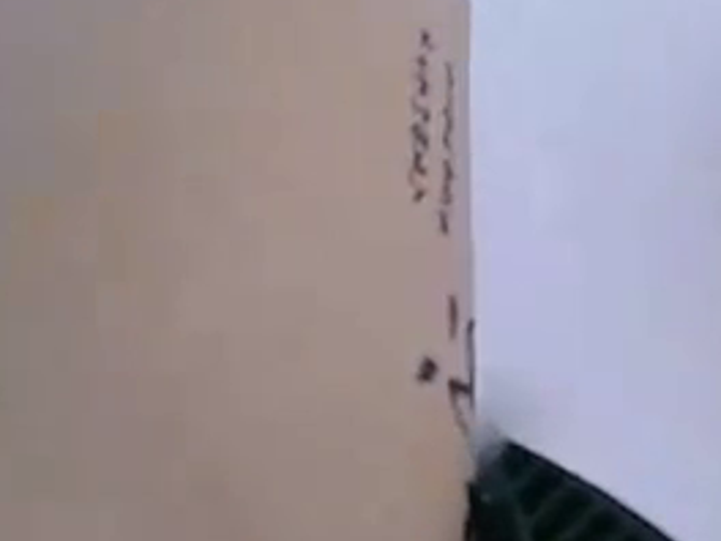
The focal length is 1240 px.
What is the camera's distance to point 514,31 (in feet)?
0.493

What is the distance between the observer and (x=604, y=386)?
14.3 centimetres

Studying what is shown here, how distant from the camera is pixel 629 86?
5.77 inches

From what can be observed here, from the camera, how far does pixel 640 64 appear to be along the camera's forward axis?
14.6cm

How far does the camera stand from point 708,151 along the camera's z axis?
14.3 centimetres

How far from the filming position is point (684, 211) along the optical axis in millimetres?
143

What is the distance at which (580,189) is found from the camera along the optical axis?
0.146 metres

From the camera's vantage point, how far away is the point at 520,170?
148mm

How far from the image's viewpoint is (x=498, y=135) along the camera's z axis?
14.9 centimetres
